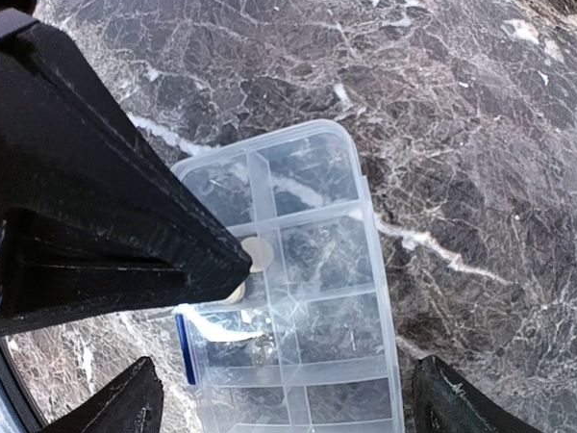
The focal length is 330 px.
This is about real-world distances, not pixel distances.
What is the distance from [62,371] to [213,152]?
0.15 metres

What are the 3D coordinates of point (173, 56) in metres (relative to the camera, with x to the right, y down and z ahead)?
(-0.056, -0.078, 0.141)

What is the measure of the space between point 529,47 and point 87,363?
250 millimetres

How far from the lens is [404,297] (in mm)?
101

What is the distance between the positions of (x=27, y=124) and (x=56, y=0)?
0.29 metres

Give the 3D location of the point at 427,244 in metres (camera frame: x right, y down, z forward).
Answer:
(0.045, 0.009, 0.101)

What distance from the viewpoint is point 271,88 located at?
0.12 metres

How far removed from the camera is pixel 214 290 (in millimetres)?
86

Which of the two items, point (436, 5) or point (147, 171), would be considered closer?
point (147, 171)

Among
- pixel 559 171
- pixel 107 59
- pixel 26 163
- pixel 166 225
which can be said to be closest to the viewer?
pixel 26 163

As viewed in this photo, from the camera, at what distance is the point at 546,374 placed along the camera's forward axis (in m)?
0.08

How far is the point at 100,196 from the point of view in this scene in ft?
0.16

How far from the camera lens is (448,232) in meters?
0.10

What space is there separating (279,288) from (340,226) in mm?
30

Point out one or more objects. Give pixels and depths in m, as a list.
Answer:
- pill box (324, 298): 0.109 m

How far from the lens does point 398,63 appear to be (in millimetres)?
109

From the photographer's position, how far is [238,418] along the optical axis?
0.371 ft

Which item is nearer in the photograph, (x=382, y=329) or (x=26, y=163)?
(x=26, y=163)
